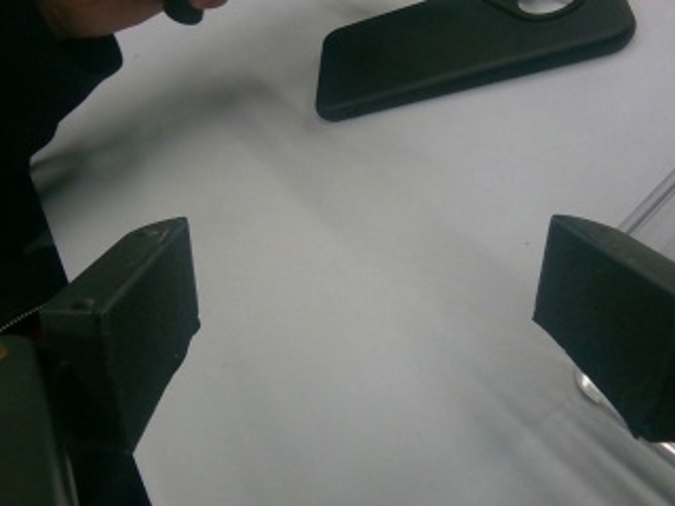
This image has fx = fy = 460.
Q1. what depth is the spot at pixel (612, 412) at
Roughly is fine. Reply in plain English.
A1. That's 146 mm.

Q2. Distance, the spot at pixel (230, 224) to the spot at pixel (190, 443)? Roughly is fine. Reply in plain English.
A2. 115 mm or so.

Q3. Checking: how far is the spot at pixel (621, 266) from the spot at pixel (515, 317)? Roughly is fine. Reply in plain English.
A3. About 97 mm apart.

